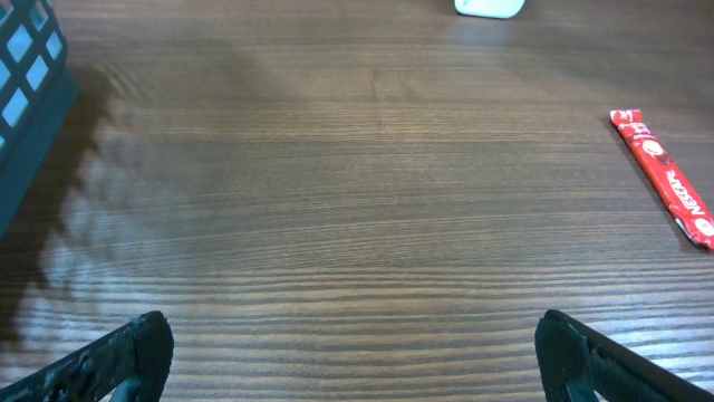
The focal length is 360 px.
(1) Left or right of the claw is the slim red stick sachet near (x=690, y=212)?
Solution: right
(2) Give the along-axis distance from the fingertip plane to the slim red stick sachet near (x=690, y=212). Use centimetres. Leave out the unit.
Solution: 19.3
